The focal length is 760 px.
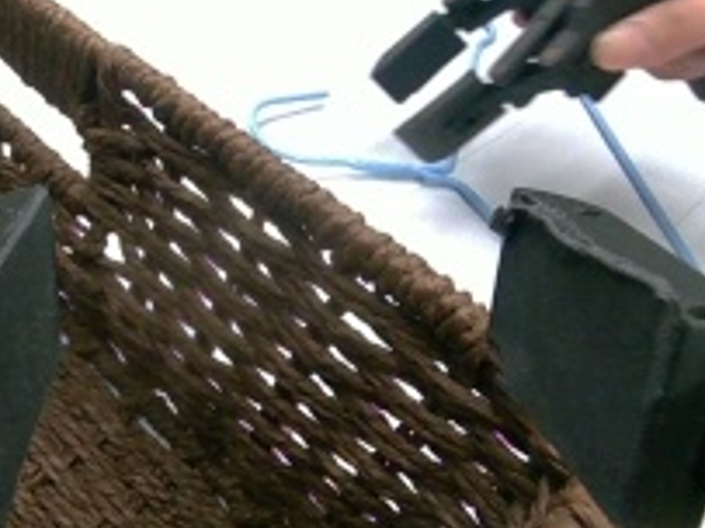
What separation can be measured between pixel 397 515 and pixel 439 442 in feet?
0.094

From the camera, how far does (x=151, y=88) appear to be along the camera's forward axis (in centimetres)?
17.8

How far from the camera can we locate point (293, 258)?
16.7cm

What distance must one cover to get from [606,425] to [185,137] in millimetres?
117

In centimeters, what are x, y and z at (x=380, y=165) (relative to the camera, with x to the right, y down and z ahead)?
(1.1, -4.6, 36.3)

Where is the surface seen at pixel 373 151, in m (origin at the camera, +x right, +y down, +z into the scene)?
(0.008, -0.054, 0.373)

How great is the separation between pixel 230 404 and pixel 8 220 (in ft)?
0.379

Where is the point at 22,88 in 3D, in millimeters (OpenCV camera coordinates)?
(-155, -83, 339)

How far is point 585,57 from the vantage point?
11.51 inches

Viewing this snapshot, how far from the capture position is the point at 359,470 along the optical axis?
175mm

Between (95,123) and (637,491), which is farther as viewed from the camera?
(95,123)

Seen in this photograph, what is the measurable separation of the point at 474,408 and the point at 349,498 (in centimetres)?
5.0

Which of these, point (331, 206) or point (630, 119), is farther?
point (630, 119)

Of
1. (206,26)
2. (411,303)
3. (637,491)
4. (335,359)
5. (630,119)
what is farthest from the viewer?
(630,119)

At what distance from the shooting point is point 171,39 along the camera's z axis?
1.308 feet

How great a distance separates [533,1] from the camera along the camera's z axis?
0.344 m

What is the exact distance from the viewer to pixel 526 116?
428 millimetres

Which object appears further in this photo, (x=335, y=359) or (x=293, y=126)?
(x=293, y=126)

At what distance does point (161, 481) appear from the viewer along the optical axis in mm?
223

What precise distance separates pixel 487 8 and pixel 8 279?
1.000ft

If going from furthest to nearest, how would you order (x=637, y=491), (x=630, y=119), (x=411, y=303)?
(x=630, y=119)
(x=411, y=303)
(x=637, y=491)

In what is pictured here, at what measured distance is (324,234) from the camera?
0.514ft
